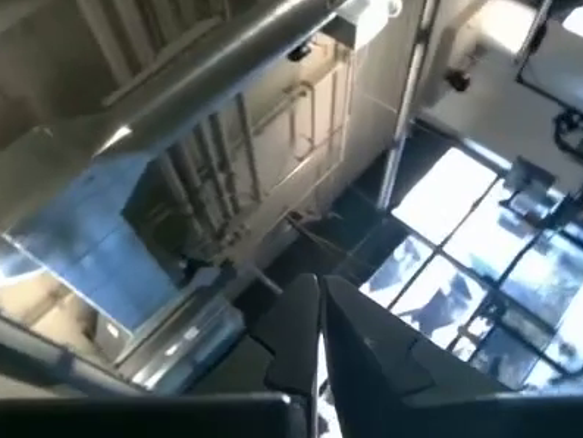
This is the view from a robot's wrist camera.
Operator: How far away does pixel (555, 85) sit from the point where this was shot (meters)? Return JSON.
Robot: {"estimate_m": 4.000}
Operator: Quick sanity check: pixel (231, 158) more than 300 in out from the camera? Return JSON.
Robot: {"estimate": false}
